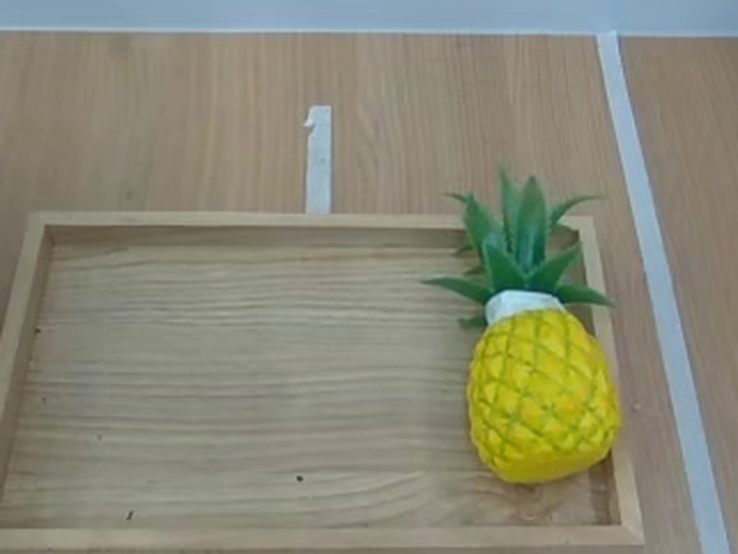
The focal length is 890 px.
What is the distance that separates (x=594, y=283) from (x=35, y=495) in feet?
0.828

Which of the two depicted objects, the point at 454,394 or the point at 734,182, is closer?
the point at 454,394

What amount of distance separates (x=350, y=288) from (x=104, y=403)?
0.119m

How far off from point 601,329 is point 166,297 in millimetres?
194

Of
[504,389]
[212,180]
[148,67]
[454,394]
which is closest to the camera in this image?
[504,389]

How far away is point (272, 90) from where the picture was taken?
496 millimetres

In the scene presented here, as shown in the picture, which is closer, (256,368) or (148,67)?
(256,368)

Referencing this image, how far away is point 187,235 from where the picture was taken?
1.375 feet

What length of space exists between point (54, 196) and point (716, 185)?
0.336 metres

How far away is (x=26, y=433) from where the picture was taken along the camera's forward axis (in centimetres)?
37.1

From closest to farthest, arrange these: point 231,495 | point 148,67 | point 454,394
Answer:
point 231,495, point 454,394, point 148,67

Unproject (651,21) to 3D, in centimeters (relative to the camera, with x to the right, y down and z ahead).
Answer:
(16.2, -14.5, 51.8)

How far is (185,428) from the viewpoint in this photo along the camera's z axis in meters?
0.372

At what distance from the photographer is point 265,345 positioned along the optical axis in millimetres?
395

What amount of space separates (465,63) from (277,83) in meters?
0.105

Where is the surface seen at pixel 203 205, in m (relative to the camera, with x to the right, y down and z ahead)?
(-0.081, -0.034, 0.451)

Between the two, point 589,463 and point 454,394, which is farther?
point 454,394

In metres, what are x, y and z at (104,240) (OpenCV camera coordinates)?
(-0.122, -0.016, 0.422)

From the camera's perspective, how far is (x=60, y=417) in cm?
37.5

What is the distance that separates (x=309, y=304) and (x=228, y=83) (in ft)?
0.512

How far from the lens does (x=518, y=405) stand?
32.0 cm

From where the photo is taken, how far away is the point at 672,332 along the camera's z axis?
41.0 cm

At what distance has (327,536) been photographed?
0.332 metres
